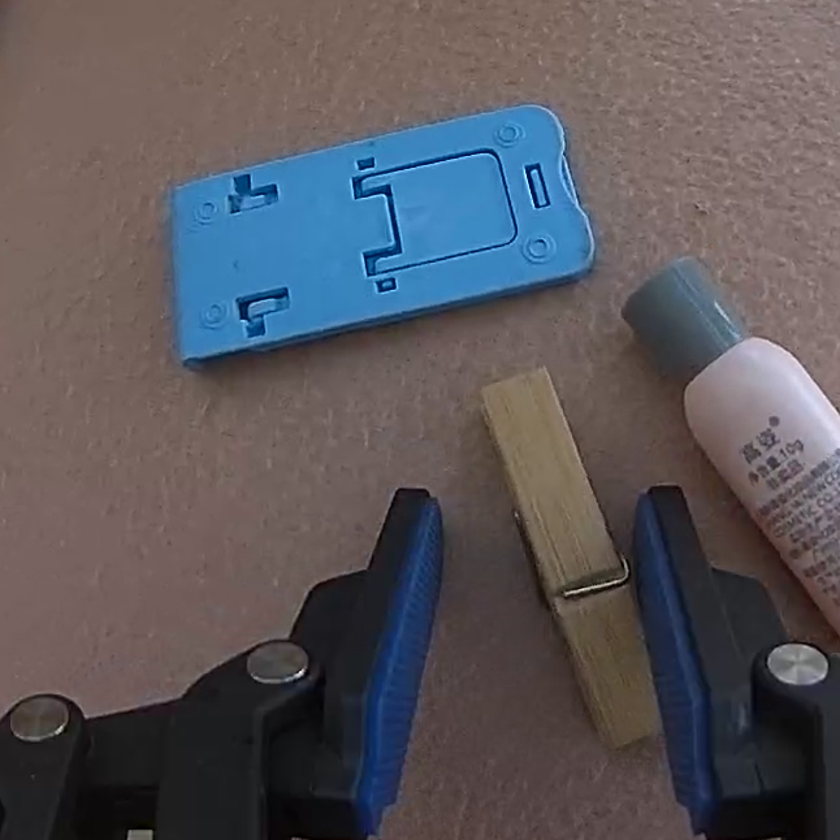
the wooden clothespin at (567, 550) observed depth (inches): 4.7
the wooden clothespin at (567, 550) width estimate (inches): 0.5
